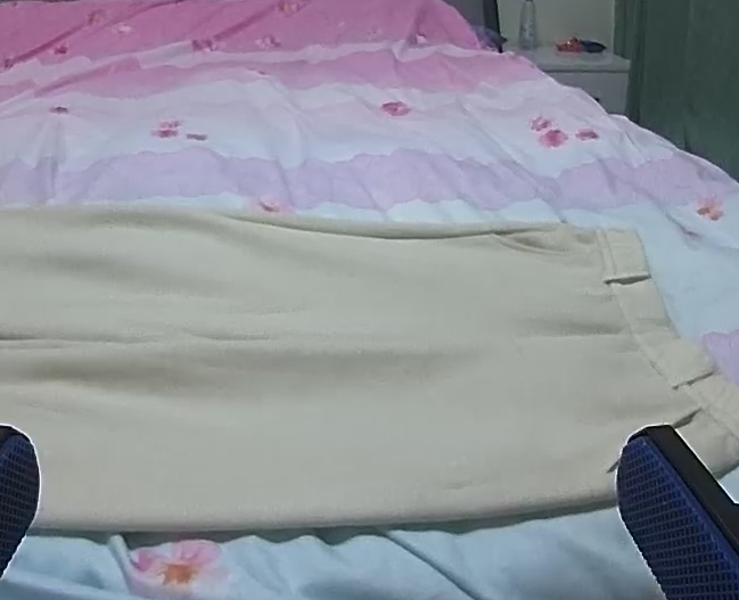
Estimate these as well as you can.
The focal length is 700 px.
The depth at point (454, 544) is 40.7 centimeters.
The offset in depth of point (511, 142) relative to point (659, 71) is -117.5 centimeters.
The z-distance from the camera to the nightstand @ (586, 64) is 243.3 centimeters.
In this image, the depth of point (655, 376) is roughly 55.1 centimeters.
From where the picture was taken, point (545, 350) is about 58.0 centimeters away.
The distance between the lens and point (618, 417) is 50.1 centimeters.
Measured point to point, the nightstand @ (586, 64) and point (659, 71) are 33.8 centimeters apart.
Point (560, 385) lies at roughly 53.8 centimeters from the camera.
